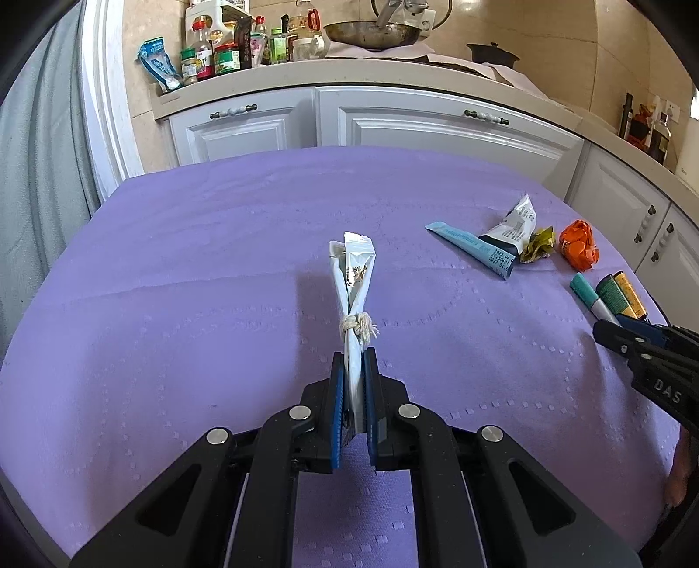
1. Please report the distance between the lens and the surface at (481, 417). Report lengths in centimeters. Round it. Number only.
11
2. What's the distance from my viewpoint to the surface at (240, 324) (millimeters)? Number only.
152
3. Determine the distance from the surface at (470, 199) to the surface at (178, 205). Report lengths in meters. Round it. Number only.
0.35
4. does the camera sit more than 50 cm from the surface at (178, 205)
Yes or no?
no
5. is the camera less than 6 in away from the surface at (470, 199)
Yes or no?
no
